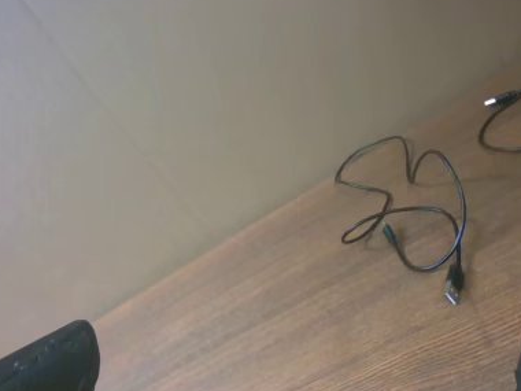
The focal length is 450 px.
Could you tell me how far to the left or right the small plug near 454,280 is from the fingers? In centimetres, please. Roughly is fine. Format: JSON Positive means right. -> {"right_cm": 10}
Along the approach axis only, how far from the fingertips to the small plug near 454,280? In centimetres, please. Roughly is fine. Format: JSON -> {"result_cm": 21}
